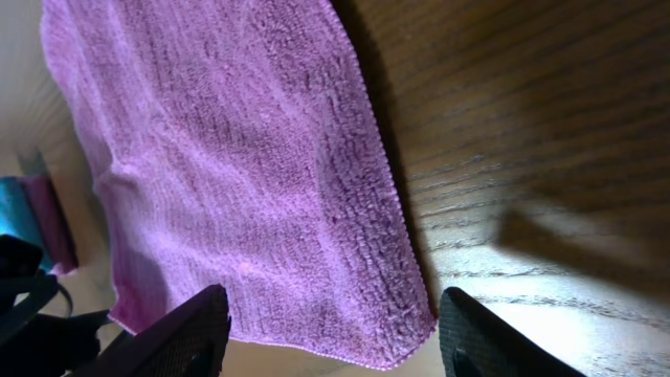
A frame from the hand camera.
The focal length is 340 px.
the purple cloth @ (213, 87) left/right from fingers = Left: 5.9 cm
fingertip plane to the purple cloth @ (213, 87) = 9.9 cm
Hand cam up/down from the gripper axis for the purple cloth @ (213, 87) = Up
